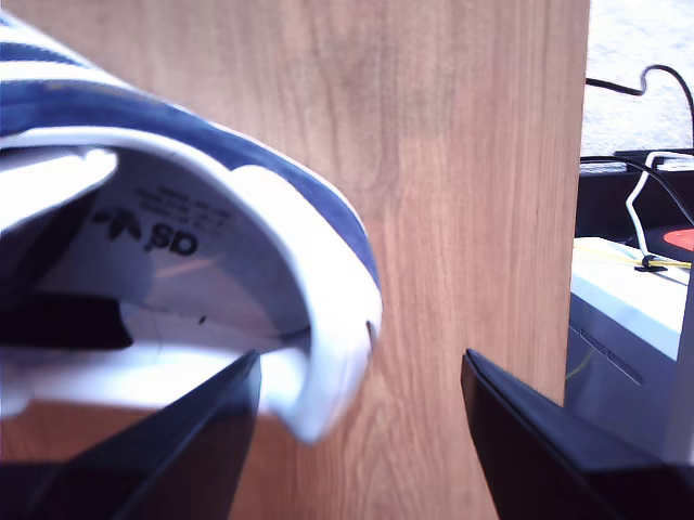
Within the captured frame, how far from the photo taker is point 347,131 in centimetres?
19.8

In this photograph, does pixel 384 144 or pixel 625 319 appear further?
pixel 625 319

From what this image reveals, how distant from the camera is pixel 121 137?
122mm

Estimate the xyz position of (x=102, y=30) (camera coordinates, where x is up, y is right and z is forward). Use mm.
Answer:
(85, -92, 183)

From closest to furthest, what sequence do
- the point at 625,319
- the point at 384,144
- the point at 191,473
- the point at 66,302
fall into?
the point at 191,473 → the point at 66,302 → the point at 384,144 → the point at 625,319

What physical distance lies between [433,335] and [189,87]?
0.477 feet

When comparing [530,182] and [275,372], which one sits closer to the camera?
[275,372]

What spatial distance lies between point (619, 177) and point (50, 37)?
0.835 metres

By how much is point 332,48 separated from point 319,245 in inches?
3.80

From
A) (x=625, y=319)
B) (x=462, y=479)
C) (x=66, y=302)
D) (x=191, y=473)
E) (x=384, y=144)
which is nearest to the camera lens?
(x=191, y=473)

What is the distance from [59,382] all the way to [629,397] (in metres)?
0.540

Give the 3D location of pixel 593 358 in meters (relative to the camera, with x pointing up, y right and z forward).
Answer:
(-0.117, 0.286, 0.590)

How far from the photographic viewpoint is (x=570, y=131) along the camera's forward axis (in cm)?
20.4

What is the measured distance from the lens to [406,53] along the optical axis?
19.1 cm

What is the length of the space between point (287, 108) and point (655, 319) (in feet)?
1.442

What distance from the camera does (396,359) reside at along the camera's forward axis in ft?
0.742

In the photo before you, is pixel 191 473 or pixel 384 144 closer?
pixel 191 473

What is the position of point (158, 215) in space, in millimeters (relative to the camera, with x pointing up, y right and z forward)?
(16, -70, 177)

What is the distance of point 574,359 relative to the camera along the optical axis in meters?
0.647

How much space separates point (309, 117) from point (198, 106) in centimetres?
4.3

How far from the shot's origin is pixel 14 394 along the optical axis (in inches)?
5.00

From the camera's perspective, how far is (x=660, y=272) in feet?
2.031

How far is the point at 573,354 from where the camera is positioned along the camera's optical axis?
2.118 ft
